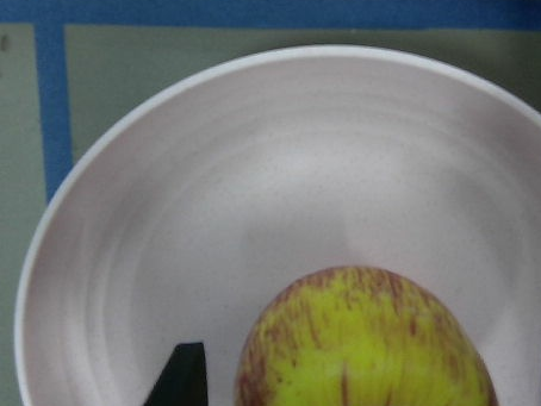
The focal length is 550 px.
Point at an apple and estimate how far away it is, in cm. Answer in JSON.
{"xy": [354, 355], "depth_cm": 12.7}
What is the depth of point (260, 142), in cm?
17.7
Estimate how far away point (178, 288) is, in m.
0.190
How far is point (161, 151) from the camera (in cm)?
17.0
